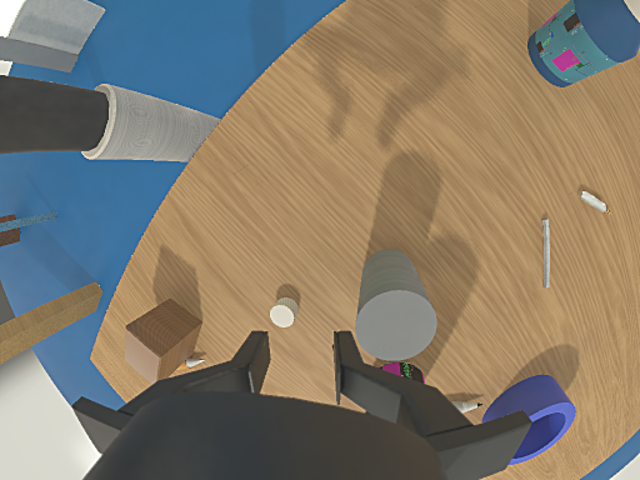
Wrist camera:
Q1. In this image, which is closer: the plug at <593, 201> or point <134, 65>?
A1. I'd say the plug at <593, 201>.

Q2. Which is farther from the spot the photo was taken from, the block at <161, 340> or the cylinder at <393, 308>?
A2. The block.

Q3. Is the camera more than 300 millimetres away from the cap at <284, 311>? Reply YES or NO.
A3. NO

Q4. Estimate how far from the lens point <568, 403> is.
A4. I'd say 14.4 centimetres.

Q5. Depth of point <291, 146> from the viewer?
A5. It's roughly 19.5 centimetres from the lens.

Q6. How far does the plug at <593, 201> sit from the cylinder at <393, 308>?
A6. My estimate is 21.2 centimetres.

